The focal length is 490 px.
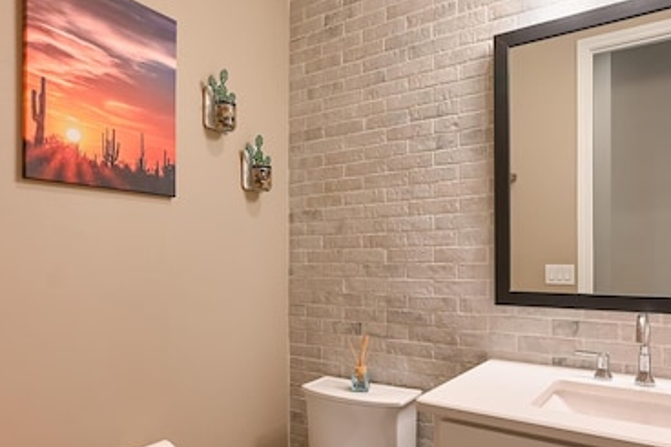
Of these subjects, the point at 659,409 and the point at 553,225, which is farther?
the point at 553,225

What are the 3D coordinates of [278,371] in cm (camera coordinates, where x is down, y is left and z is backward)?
(68, 26, -221)

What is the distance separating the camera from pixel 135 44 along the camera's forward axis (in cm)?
171

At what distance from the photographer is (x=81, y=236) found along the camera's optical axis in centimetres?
155

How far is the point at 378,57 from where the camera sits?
2.06 m

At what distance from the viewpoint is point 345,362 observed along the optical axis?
2.08 meters

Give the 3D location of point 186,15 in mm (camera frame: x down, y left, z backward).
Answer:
(-751, 536, -1901)

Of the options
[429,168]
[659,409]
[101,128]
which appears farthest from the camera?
[429,168]

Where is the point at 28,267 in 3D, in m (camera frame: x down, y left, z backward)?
(0.13, 0.85, -1.42)

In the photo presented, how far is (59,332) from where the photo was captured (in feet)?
4.85

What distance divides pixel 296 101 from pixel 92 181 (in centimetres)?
104

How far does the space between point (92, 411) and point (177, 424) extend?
1.07 feet

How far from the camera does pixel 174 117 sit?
182cm

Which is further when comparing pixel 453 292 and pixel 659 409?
pixel 453 292

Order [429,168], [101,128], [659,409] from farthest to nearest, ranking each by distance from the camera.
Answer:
[429,168], [101,128], [659,409]

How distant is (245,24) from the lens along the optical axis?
7.03 ft

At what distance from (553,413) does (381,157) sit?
47.0 inches

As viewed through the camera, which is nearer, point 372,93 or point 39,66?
point 39,66

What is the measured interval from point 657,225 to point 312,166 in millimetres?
1366

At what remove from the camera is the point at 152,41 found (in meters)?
1.76

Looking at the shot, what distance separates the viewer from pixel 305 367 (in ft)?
7.26

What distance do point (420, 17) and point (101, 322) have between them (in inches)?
62.3

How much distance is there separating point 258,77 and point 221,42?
21 cm
